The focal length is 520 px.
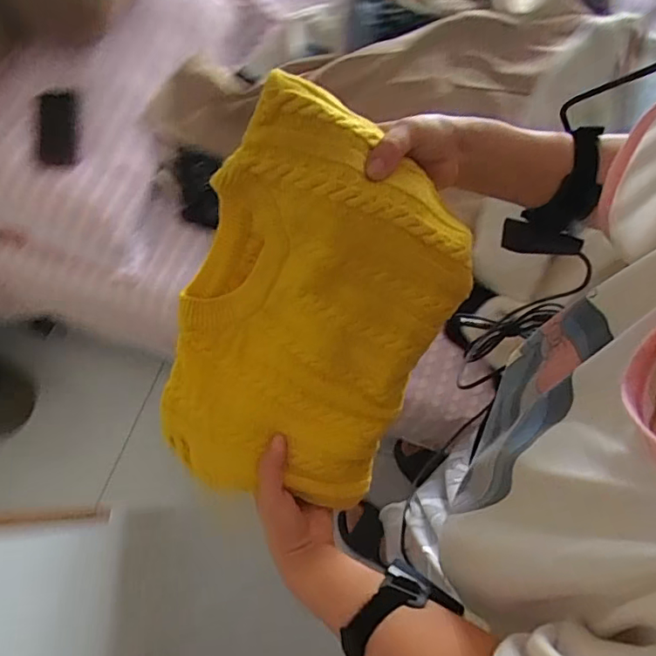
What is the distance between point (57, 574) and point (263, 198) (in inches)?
40.57

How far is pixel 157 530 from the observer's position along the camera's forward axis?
1182 millimetres

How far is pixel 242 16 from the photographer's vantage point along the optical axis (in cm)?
115.6

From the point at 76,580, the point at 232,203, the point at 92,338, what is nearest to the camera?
the point at 232,203

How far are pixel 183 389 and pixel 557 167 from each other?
14.97 inches

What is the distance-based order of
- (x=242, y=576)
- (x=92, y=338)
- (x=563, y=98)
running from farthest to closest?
(x=92, y=338), (x=242, y=576), (x=563, y=98)

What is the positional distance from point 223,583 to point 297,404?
0.96m

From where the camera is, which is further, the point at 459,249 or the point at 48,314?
the point at 48,314

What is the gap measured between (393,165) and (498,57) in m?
0.73

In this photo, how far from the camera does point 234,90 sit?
102.5cm

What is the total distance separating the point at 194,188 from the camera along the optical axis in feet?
3.37

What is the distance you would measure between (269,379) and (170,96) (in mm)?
768

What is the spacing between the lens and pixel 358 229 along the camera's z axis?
15.30 inches

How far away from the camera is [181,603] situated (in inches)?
46.25

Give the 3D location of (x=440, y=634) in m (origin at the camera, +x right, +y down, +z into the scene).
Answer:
(0.077, 0.208, 0.352)

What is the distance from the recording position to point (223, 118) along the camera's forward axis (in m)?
1.04

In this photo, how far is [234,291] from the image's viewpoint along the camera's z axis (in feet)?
1.53

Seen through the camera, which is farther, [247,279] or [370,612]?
[247,279]

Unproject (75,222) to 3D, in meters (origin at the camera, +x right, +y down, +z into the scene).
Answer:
(-0.471, -0.198, 0.967)

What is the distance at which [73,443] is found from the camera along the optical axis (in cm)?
127.8

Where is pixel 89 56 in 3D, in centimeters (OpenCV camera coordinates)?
(-44.1, -50.3, 95.8)

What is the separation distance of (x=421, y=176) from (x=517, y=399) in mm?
203

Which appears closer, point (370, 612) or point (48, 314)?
point (370, 612)
